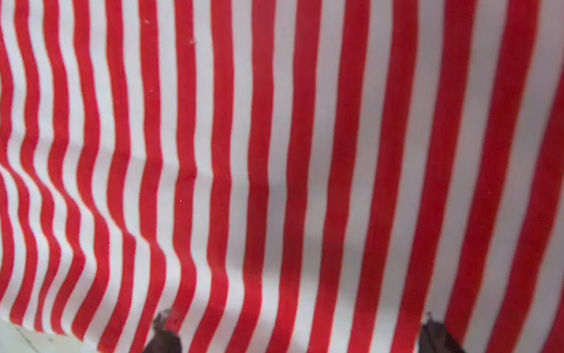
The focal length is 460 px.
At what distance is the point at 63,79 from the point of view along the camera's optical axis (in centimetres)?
12.1

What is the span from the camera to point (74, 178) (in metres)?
0.133

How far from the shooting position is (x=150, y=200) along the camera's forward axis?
0.413ft

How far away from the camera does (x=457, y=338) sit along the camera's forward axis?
10.7 centimetres

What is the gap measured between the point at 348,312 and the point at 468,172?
4.5cm

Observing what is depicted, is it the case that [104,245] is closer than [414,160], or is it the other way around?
[414,160]

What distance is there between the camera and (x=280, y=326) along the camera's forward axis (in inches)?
5.00

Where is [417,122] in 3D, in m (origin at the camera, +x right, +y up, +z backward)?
(0.027, 0.010, -0.089)

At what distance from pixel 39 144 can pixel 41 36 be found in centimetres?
3.0

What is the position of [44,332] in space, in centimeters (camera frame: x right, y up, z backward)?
(-7.9, -4.6, -16.8)

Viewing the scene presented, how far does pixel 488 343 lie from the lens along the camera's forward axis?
10.5 centimetres

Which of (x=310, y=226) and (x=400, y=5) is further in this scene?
(x=310, y=226)

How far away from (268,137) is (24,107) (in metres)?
0.074

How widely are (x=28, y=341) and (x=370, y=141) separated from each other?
14.6 cm

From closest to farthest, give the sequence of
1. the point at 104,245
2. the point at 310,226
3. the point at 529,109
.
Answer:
the point at 529,109 < the point at 310,226 < the point at 104,245

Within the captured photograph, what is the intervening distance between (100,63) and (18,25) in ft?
0.085

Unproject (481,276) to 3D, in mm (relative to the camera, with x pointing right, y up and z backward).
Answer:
(42, -19, -99)

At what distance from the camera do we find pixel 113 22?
0.351ft

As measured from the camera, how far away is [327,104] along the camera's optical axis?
9.5 centimetres

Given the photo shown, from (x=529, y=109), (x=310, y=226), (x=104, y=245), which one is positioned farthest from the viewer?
(x=104, y=245)

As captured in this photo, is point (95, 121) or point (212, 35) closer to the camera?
point (212, 35)

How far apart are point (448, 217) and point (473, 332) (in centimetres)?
2.6

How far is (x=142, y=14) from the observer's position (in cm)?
10.3
